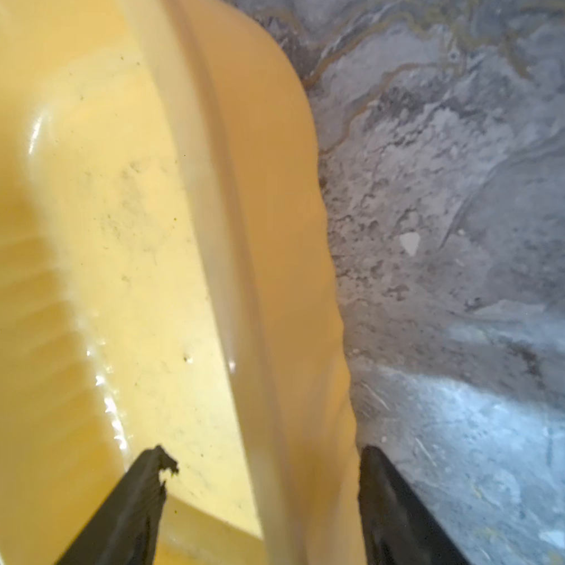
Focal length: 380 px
Side offset from my fingertips to the yellow tray at (66, 130)?
1) right 8.0 cm 2) left 8.0 cm
2) left 8.0 cm

how far forward along the gripper's axis is the yellow tray at (66, 130) relative to the finger tips
1) 21.7 cm 2) 8.8 cm 3) 13.8 cm
2) 8.8 cm

What is the vertical displacement of the yellow tray at (66, 130) from the gripper axis in the tool frame?
1) up 6.4 cm 2) down 6.4 cm
1) up 6.4 cm

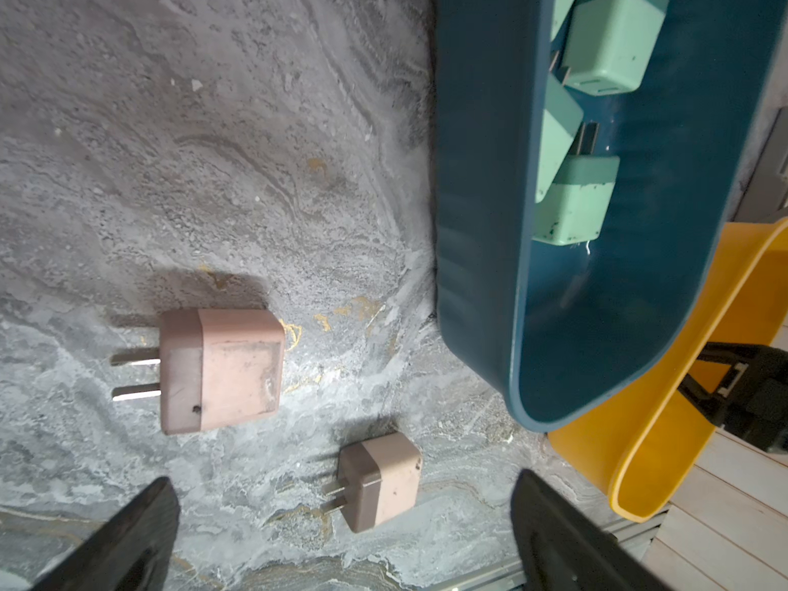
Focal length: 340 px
Side offset from my fingertips to the beige plug at (374, 490) (centimeters)?
right 1.6 cm

how far forward along the gripper's axis is the beige plug at (374, 490) relative to the finger tips
1) 2.9 cm 2) 1.4 cm 3) 5.9 cm 4) 11.9 cm
3) 5.9 cm

What is the vertical displacement of the beige plug at (374, 490) from the gripper axis in the tool frame?
1) up 8.8 cm 2) down 8.8 cm
2) down 8.8 cm

